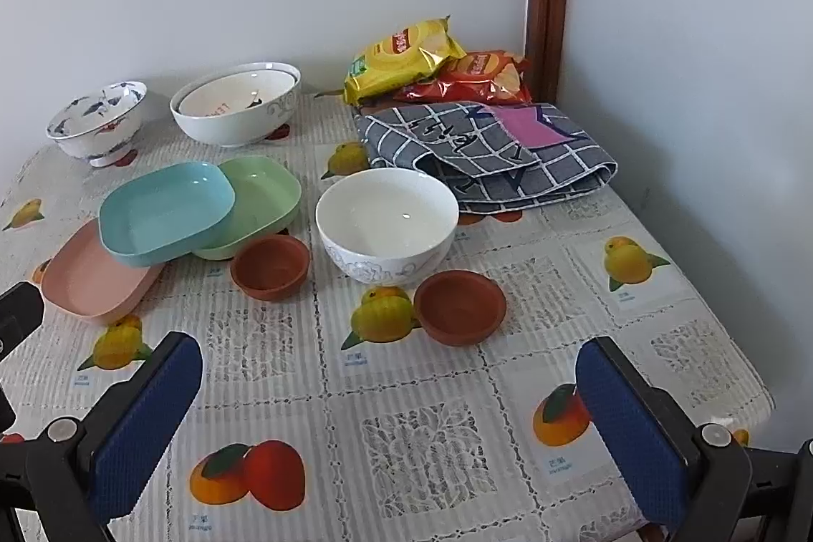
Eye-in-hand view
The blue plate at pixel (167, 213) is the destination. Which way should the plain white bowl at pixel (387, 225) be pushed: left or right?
left
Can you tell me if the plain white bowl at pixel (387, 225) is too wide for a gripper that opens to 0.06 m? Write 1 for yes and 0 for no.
1
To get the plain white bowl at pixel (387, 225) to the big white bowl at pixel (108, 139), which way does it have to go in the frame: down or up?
up
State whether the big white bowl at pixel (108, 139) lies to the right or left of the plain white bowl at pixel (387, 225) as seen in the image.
left
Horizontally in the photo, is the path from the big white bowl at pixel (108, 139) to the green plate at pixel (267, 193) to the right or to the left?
right
